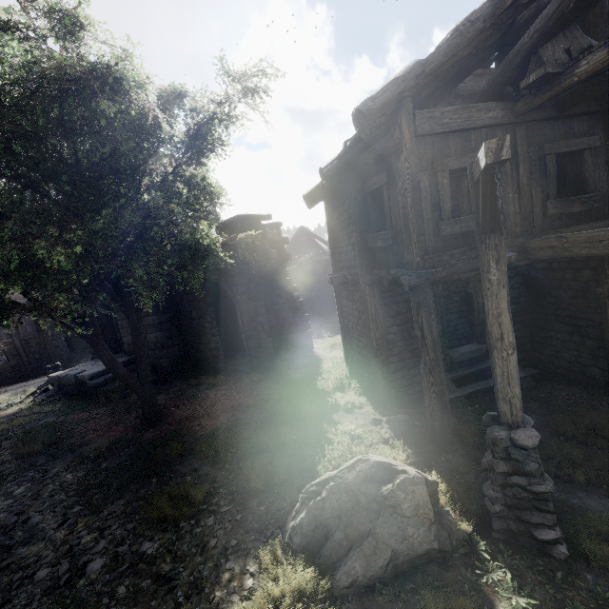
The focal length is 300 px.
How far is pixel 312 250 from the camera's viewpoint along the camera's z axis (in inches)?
1388

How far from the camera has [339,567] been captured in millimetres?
3883

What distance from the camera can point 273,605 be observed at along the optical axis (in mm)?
3502

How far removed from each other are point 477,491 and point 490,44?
1011 centimetres

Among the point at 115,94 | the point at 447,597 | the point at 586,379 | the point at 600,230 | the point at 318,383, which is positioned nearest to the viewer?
the point at 447,597

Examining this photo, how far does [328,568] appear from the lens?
12.8ft

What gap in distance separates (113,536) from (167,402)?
20.7ft

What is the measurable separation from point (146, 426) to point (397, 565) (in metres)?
7.94

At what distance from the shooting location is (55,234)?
562cm

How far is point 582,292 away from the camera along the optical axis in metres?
7.52

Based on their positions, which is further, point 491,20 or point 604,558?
point 491,20

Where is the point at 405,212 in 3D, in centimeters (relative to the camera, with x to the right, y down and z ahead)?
(197, -179, 593)

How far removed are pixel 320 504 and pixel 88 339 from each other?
7664 mm

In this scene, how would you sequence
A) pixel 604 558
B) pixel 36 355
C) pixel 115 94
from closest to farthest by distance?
pixel 604 558, pixel 115 94, pixel 36 355

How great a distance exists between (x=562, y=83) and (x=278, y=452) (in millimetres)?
8732

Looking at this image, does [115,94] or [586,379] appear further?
[586,379]

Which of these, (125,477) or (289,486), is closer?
(289,486)

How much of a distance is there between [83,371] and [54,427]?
4.37 meters

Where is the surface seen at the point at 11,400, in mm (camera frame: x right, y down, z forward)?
(-14271, 4664, 14852)

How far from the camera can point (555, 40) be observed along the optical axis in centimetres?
505

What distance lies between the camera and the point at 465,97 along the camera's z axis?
34.9 ft

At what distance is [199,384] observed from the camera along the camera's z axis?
13000 millimetres

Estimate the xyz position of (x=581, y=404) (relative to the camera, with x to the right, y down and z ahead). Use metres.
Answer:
(6.32, 2.29, 6.93)
